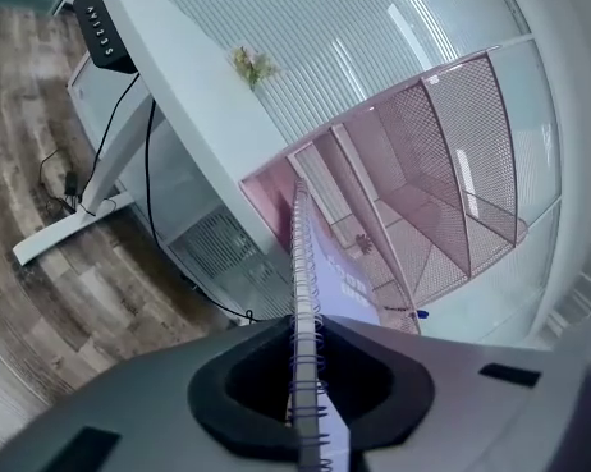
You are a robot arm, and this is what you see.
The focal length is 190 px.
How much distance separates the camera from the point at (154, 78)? 0.099 m.
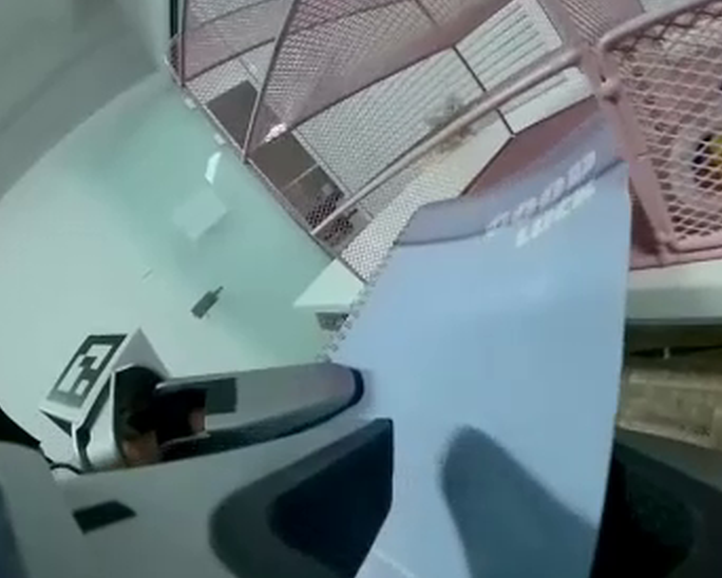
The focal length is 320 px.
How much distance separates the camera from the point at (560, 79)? 0.484 m.
